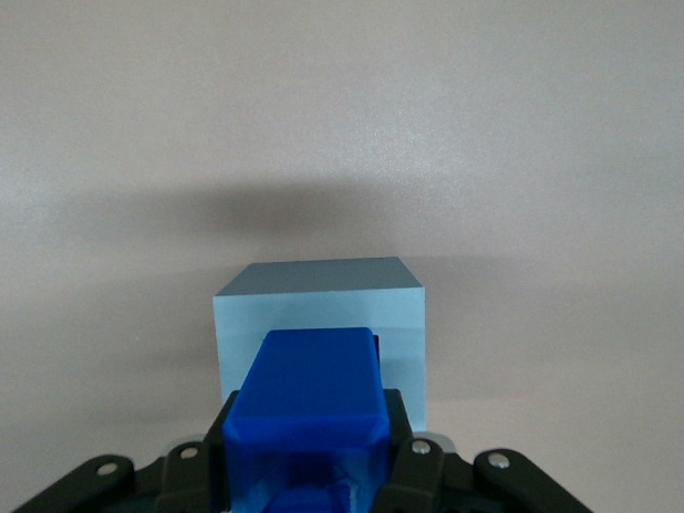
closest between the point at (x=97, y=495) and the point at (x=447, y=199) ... the point at (x=97, y=495)
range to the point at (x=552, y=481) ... 3.6 inches
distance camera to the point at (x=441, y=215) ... 10.0 inches
